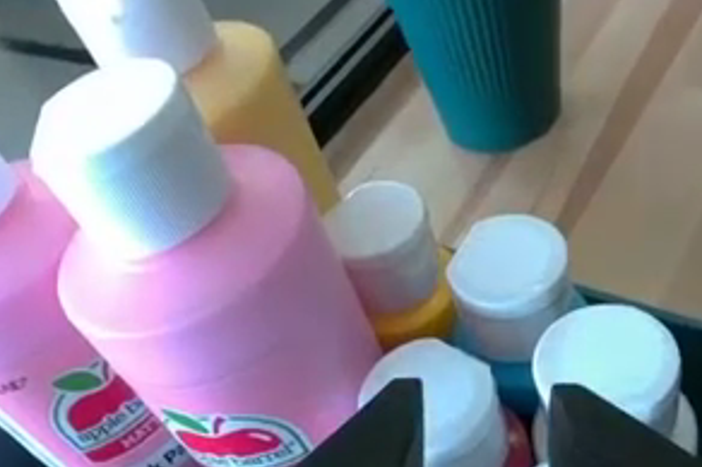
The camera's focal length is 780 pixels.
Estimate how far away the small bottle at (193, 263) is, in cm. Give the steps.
Physical size: about 4.6 cm
Edge pixels: (99, 349), (294, 173)
Apparent size = sqrt((294 - 99)^2 + (349 - 173)^2) = 263 px
Distance = focal length * physical size / apparent size = 780 * 4.6 / 263 = 13.6 cm
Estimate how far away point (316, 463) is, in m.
0.079
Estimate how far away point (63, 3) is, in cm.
16.4
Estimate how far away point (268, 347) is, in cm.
13.9
